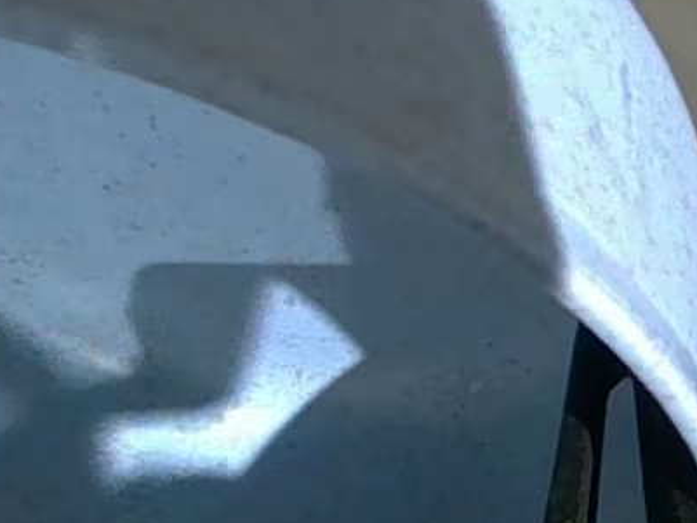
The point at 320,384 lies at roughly 185 mm from the camera.
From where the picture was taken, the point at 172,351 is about 188 mm away.
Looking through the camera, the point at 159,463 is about 188 mm away.
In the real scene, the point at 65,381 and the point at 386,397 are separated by 49 mm, point to point.
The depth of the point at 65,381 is 188 mm.
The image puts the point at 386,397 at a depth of 180 mm.
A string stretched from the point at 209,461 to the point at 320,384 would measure 21 mm.
